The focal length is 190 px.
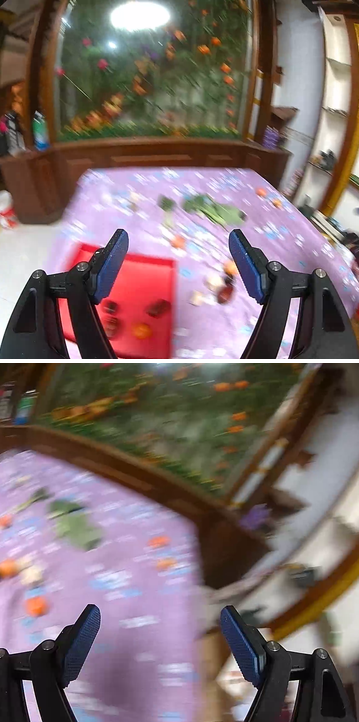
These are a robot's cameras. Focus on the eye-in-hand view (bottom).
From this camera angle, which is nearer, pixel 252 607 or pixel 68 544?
pixel 68 544

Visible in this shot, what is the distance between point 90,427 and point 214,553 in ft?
4.796

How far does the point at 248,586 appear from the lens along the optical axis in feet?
4.646

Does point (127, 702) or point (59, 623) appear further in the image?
point (59, 623)

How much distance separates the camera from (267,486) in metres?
1.408

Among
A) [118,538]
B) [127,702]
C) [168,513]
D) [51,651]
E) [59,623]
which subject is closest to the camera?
[51,651]

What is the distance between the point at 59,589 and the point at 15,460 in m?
0.653

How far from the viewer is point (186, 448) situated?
1.304m

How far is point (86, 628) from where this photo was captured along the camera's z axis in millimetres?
84

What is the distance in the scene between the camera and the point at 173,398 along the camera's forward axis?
1.048 meters

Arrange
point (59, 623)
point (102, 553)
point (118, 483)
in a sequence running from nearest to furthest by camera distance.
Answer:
1. point (59, 623)
2. point (102, 553)
3. point (118, 483)

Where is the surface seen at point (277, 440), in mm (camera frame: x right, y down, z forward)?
(794, -822, 1179)

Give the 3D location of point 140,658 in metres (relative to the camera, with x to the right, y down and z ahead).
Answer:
(-0.068, 0.214, 0.293)

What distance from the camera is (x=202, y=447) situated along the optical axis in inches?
51.38

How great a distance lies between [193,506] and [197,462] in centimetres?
36.4

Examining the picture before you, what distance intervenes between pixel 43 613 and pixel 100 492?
19.80 inches

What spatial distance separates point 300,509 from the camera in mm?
1414

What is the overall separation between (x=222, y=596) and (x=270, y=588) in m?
0.484

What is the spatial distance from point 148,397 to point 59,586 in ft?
4.388

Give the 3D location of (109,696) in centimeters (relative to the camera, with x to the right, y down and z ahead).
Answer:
(-10.7, 24.7, 20.8)

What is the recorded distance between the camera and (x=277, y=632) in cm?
103.3

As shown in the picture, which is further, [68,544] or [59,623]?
[68,544]

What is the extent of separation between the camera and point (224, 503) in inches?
58.60
